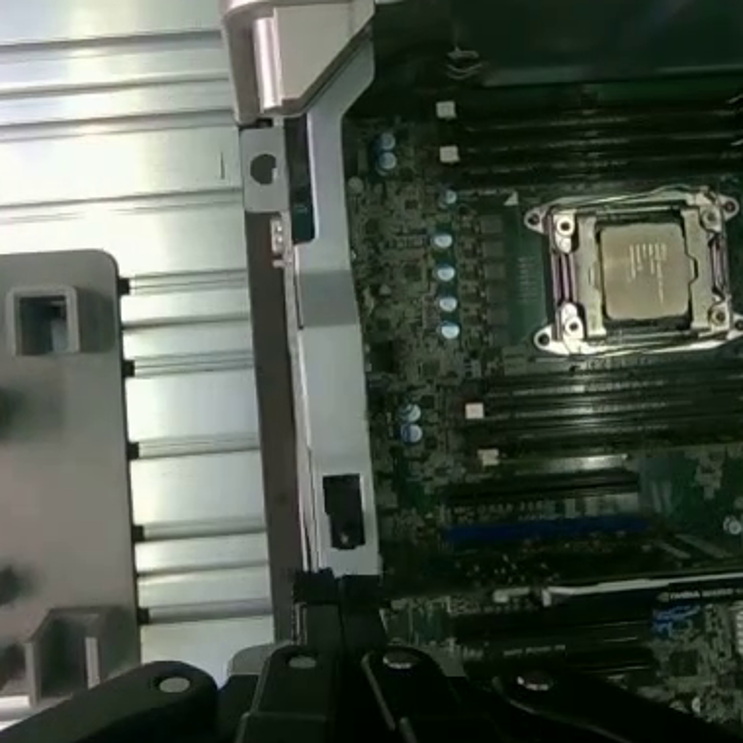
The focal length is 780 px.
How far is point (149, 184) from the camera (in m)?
0.38
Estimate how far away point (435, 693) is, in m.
0.11
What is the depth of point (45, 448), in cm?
36.5
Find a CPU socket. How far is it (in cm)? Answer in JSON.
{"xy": [640, 282], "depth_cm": 35.4}
